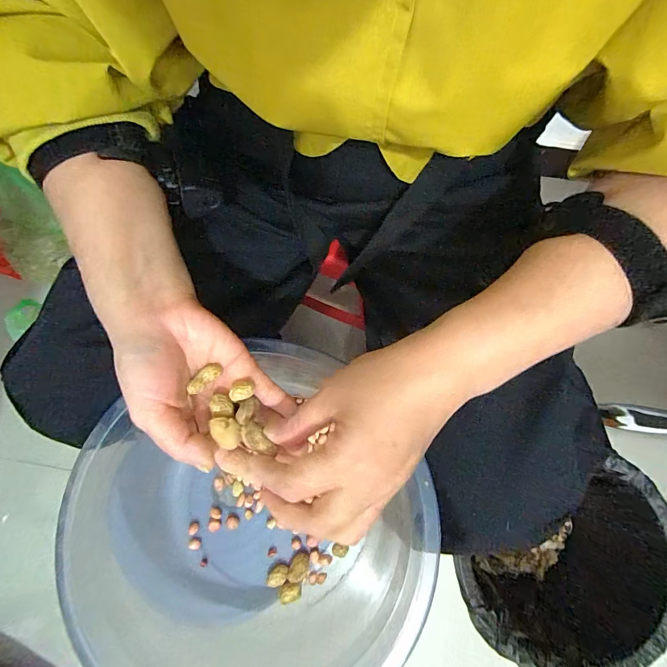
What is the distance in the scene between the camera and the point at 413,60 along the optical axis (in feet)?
0.526

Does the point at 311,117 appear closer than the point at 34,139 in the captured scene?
Yes

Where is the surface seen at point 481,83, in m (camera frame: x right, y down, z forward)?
(0.064, -0.108, 0.157)

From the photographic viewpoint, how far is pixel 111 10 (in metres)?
0.181

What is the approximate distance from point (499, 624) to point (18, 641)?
3.141ft

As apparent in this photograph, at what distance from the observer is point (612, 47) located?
15.1 cm

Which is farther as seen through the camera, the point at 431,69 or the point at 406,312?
the point at 406,312

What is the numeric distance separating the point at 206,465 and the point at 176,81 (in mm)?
246

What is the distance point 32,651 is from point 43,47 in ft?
3.610

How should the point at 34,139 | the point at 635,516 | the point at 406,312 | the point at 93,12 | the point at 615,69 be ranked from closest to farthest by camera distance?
the point at 615,69 → the point at 93,12 → the point at 34,139 → the point at 406,312 → the point at 635,516

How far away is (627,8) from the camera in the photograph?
13.9 cm

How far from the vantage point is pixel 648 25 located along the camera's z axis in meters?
0.140

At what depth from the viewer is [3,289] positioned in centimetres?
102.4

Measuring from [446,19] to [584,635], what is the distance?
2.058 feet

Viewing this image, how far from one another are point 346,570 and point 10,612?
0.865m

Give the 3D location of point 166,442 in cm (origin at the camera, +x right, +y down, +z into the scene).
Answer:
(-9.4, 6.1, 20.6)

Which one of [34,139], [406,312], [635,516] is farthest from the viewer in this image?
[635,516]

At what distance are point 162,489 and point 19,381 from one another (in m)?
0.174

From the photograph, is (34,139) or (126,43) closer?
(126,43)

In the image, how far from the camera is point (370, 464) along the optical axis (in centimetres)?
17.4

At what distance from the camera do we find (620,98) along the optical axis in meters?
0.160

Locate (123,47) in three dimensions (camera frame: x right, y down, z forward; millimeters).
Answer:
(-111, -152, 193)

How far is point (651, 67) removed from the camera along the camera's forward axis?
0.147 metres
